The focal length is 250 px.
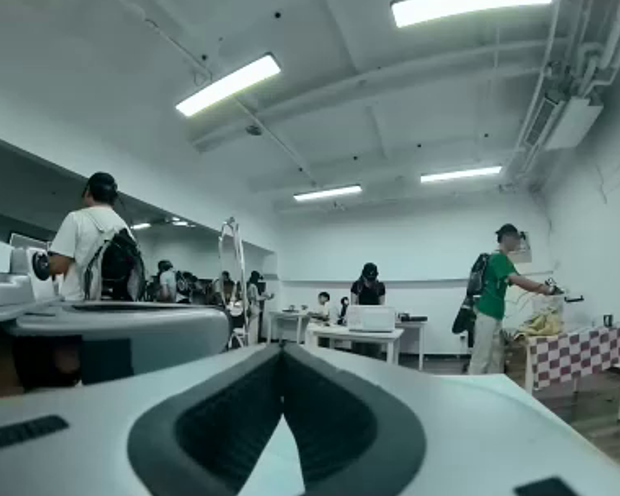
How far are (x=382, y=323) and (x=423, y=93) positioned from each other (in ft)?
9.31

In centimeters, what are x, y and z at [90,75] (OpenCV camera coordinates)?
(-277.7, -218.9, 198.3)

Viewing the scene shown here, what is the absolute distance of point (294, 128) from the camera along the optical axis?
3.60m

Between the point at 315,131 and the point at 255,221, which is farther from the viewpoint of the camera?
the point at 255,221

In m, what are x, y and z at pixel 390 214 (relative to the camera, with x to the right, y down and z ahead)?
(1.648, -0.663, 4.915)

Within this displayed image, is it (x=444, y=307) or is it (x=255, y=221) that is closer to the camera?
(x=444, y=307)

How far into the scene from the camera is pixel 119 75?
2.33 meters

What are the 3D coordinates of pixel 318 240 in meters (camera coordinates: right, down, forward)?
(0.204, -0.163, 5.564)

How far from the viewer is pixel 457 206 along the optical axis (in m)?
4.31

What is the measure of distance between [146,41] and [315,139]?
2.83m

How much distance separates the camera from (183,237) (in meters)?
5.73

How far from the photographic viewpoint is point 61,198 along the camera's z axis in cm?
351.8

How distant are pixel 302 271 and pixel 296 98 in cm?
366.4

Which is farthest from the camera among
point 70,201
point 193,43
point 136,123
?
point 70,201

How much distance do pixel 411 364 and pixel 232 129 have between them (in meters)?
4.66

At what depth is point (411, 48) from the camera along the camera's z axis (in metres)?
2.21

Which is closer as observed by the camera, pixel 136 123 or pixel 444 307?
pixel 136 123

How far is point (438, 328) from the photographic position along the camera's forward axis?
4.01m

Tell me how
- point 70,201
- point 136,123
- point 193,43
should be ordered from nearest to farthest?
point 193,43, point 136,123, point 70,201

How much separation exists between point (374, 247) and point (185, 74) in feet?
14.46

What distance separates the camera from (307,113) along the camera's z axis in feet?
10.03

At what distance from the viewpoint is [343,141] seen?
385.2 cm

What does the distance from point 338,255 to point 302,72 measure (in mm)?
3565
